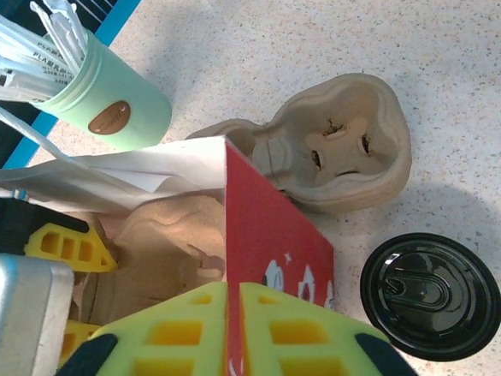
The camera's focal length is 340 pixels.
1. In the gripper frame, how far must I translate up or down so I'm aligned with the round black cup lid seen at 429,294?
Go 12.4 cm down.
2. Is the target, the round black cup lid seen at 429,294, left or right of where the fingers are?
Looks like right.
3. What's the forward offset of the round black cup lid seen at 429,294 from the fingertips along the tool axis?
12.1 cm from the fingertips.
